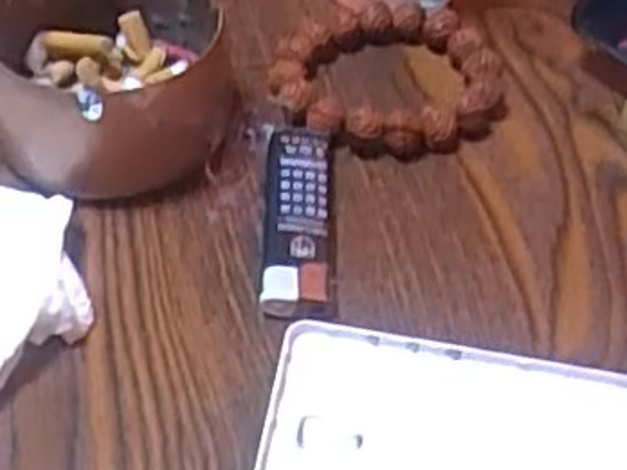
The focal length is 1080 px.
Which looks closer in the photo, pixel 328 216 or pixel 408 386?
pixel 408 386

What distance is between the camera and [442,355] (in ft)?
1.076

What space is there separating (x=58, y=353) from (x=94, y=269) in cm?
3.6

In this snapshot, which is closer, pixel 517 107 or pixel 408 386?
pixel 408 386

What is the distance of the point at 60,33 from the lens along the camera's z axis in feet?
1.340

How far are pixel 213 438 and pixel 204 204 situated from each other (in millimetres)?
95

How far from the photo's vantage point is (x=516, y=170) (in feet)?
1.312

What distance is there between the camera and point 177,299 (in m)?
0.353

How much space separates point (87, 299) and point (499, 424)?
133mm

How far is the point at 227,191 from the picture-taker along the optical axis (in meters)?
0.381

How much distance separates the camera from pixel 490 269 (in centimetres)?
37.1

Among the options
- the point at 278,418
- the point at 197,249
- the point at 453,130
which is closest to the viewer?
the point at 278,418

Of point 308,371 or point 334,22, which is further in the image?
point 334,22

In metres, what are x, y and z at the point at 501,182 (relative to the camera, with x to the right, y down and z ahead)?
(0.069, -0.019, 0.395)

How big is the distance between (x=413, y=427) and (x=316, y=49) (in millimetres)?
179

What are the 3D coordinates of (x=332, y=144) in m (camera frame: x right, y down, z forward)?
(0.007, -0.033, 0.397)

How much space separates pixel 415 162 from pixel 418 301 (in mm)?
64

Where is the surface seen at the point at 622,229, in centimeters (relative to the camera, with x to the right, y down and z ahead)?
(10.9, -0.2, 38.3)

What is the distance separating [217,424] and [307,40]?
17.5 cm

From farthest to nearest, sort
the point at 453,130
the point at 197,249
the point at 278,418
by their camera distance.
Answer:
the point at 453,130 → the point at 197,249 → the point at 278,418

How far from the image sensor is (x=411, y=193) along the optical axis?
0.391 m

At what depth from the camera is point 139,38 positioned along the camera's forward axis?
0.427 meters

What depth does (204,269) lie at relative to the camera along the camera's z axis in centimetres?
36.3
